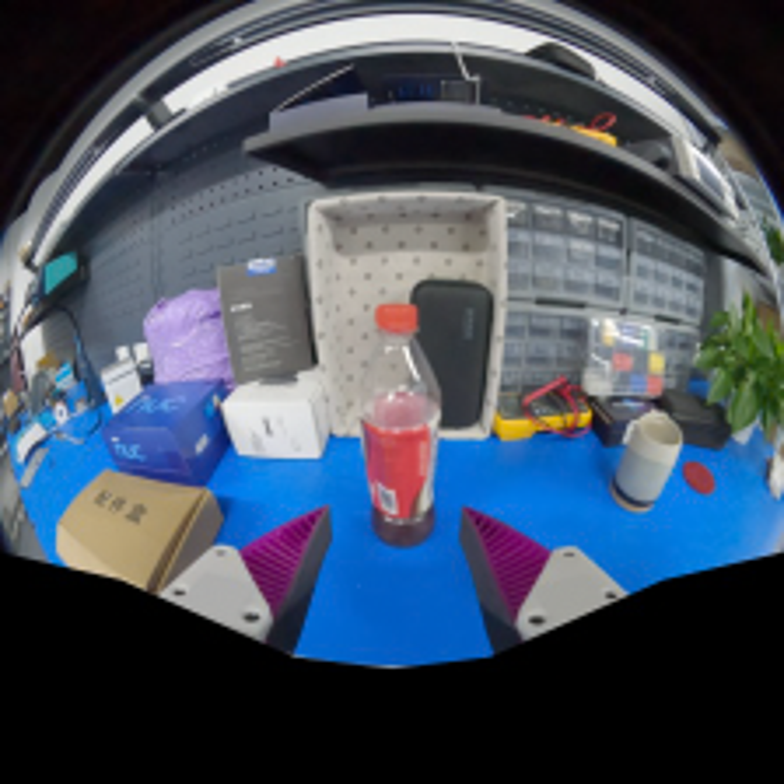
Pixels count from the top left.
Question: Would you mind estimating how wide the bottle located at column 400, row 404 is?
A) 13 centimeters
B) 6 centimeters
Answer: B

Question: How much distance lies between the cardboard box located at column 166, row 530 and the bottle located at column 400, row 404, point to point?
A) 4 centimeters
B) 28 centimeters
C) 7 centimeters
D) 14 centimeters
Answer: B

